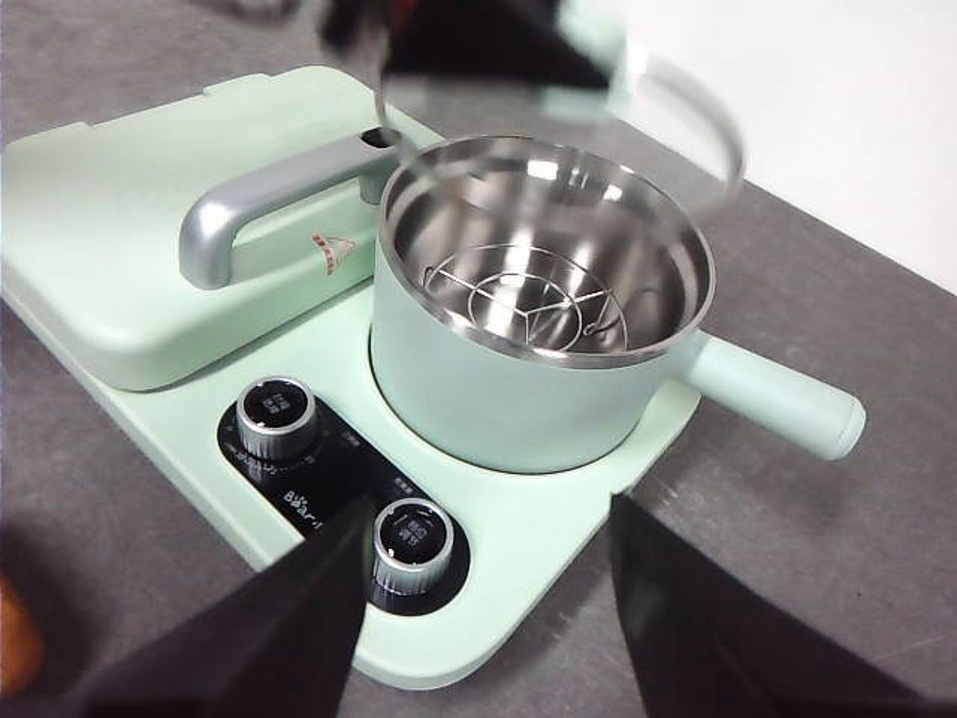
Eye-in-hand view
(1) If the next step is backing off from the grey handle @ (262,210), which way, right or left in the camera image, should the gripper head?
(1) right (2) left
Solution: 1
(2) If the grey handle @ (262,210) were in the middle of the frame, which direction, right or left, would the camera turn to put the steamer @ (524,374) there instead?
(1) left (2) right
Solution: 2
